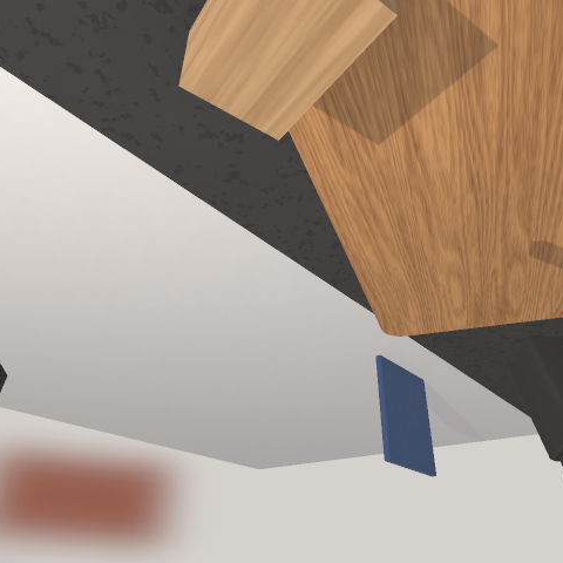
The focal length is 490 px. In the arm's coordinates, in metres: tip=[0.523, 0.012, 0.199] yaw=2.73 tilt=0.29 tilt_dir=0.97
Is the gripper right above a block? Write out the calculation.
Block: at (277, 54)
Going straight down, the gripper lands at: (272, 55)
Gap right in the image ≈ 0.002 m
Gap up in the image ≈ 0.001 m
Image right, in the arm's axes = (cos(yaw), sin(yaw)) = (cos(2.73), sin(2.73)) = (-0.916, 0.400)
Image up, in the arm's axes = (-sin(yaw), cos(yaw)) = (-0.400, -0.916)
Move = gap right × image right + gap up × image up = 0.002 × (-0.916, 0.400) + 0.001 × (-0.400, -0.916) = (-0.002, 0.000) m
Target = tip + move = (0.523, 0.012) + (-0.002, 0.000) = (0.521, 0.012) m
Length of the move = √((-0.002)² + 0.000²) = 0.002 m
Lined up (within 0.02 m)? 0.002 < 0.02, so yes
